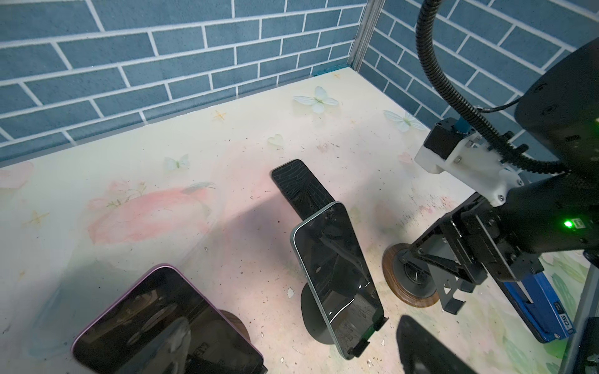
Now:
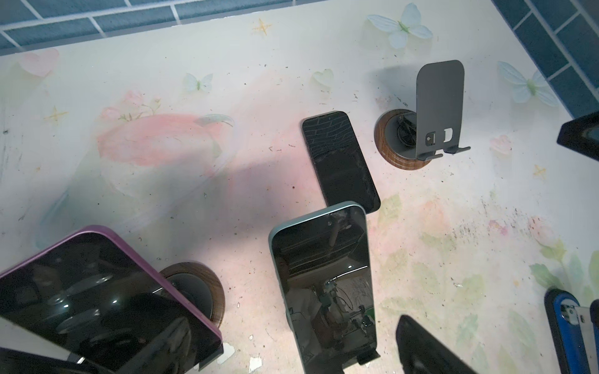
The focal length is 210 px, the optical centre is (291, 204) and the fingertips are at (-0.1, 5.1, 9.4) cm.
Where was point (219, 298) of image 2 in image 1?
[243, 333]
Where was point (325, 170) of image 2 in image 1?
[299, 201]
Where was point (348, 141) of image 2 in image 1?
[308, 178]
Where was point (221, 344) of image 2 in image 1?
[263, 365]
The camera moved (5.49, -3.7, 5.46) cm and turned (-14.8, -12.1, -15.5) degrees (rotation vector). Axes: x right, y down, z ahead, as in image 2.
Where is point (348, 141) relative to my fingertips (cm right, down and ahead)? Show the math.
Same point in image 1: (308, 178)
Lens distortion: small
Corrected for the turn = (308, 178) rotated by (14.8, 12.1, 15.5) degrees = (372, 130)
Disparity in x = 372 − 348 = 24 px
Pixels from centre = 372 − 291 = 81 px
Depth = (focal length × move right − pixels from centre × move ahead) ÷ disparity = (210 × 5.49 − 81 × 5.46) ÷ 24 = (1152.9 − 442.26) ÷ 24 = 710.64 ÷ 24 = 29.6 cm
Right of the camera ≈ 8.0 cm
Down from the camera ≈ -8.3 cm
From the fingertips = (right, down, depth) − fingertips = (8.0, -8.3, 29.6) − (-0.1, 5.1, 9.4) = (8.1, -13.4, 20.2) cm
Between the fingers? no
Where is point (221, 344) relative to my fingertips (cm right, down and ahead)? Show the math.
Same point in image 1: (263, 365)
Lens distortion: small
Corrected for the turn = (263, 365) rotated by (14.8, 12.1, 15.5) degrees = (279, 285)
Disparity in y = 285 − 344 = -59 px
Pixels from centre = 285 − 204 = 81 px
Depth = (focal length × move down − pixels from centre × move ahead) ÷ disparity = (210 × (-3.7) − 81 × 5.46) ÷ (-59) = (-777 − 442.26) ÷ (-59) = -1219.26 ÷ (-59) = 20.7 cm
Right of the camera ≈ -6.9 cm
Down from the camera ≈ 12.8 cm
From the fingertips = (right, down, depth) − fingertips = (-6.9, 12.8, 20.7) − (-0.1, 5.1, 9.4) = (-6.8, 7.7, 11.3) cm
Between the fingers? no
